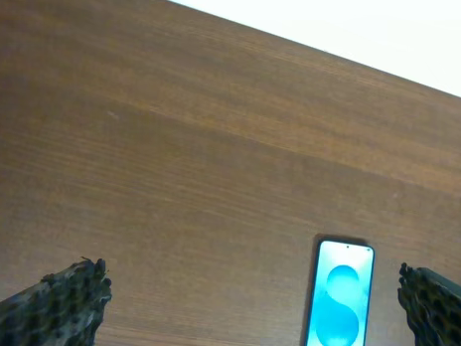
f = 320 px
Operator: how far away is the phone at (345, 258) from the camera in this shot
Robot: Somewhere near 41.1 cm.
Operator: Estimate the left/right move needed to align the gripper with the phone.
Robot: About 10.7 cm right, I think.
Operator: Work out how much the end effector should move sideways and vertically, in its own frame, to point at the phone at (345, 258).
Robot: Go 10.7 cm right and 21.2 cm down.
